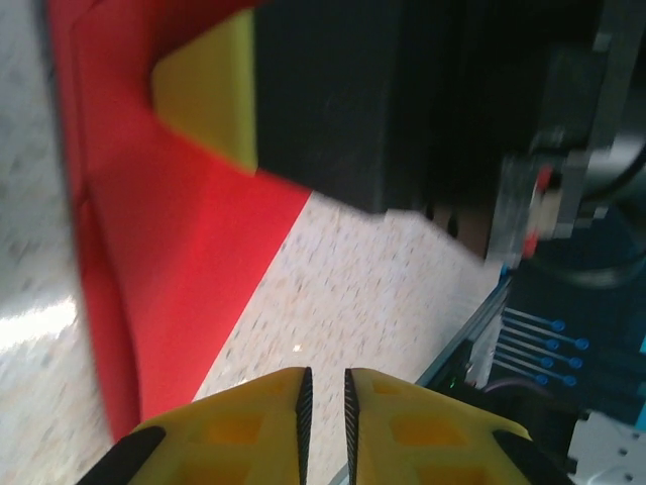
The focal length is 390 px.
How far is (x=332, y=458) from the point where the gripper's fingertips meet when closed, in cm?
21.3

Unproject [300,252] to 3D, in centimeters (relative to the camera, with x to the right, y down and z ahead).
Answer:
(-1.1, 0.5, 18.5)

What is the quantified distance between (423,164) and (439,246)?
9.82 inches

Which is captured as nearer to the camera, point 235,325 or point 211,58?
point 211,58

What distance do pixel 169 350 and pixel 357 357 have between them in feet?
0.503

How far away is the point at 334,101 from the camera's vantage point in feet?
0.298

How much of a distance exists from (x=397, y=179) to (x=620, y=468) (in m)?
0.357

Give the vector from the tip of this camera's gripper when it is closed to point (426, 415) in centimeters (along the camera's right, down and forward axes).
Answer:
(1.7, -0.3, -2.3)

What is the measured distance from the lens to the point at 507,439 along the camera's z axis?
0.198ft

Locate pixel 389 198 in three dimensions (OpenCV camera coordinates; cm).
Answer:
(1.7, -1.1, 10.2)

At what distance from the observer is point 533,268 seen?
2.141ft

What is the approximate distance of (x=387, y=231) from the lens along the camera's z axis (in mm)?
251

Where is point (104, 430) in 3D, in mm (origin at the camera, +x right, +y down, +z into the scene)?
(-71, 61, 126)

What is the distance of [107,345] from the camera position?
0.389 feet

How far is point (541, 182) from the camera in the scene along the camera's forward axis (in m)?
0.082

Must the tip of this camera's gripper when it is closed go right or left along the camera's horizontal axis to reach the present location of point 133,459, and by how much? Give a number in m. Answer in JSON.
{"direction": "left", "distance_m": 0.028}

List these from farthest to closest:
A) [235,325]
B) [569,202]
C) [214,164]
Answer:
[235,325] > [214,164] > [569,202]

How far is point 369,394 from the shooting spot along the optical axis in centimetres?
7.4

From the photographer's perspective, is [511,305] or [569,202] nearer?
[569,202]

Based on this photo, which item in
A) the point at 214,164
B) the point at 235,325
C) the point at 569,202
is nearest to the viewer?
the point at 569,202

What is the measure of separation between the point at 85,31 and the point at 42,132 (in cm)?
2.6

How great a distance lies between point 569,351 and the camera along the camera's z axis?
65.2 cm

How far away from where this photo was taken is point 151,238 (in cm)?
12.0

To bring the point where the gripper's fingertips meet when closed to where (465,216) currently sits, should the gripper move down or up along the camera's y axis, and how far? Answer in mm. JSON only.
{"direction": "up", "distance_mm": 40}

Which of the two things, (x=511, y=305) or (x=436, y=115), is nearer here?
(x=436, y=115)

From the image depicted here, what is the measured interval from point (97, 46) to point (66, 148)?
0.026m

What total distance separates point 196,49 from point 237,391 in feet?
0.256
